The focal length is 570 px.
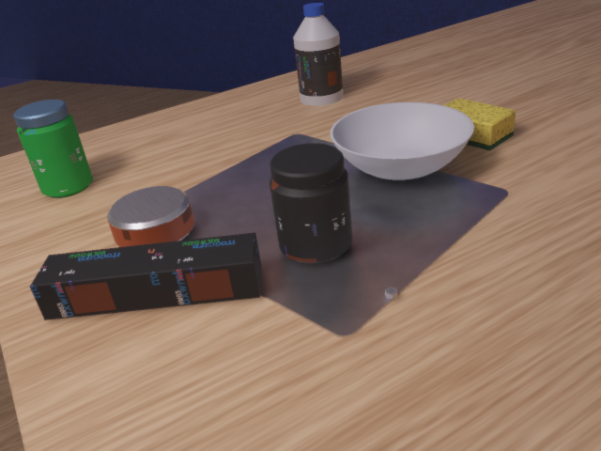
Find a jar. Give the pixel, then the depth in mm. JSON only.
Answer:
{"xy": [53, 147], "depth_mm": 673}

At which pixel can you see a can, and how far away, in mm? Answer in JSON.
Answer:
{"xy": [151, 216], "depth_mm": 570}

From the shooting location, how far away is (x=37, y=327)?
501 mm

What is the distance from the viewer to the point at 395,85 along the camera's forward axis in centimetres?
92.6

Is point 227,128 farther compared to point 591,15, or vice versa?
point 591,15

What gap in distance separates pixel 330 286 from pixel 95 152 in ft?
1.577

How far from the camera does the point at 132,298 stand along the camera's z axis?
1.621ft

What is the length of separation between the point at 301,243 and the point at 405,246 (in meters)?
0.101

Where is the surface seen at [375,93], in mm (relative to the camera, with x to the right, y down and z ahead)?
(118, -208, 906)

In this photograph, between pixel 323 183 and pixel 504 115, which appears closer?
pixel 323 183

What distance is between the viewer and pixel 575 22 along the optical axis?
1125 mm

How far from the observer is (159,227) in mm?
565

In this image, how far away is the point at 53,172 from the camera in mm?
687

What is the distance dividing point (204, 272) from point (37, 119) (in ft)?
1.056

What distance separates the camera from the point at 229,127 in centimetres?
85.1

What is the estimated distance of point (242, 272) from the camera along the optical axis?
1.587ft

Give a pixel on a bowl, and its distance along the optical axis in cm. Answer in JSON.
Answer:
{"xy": [402, 138], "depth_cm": 72.0}

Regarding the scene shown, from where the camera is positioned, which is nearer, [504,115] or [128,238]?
[128,238]

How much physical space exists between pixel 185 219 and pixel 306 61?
38.1cm

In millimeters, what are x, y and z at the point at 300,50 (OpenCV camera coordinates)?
(-1, -260, 853)
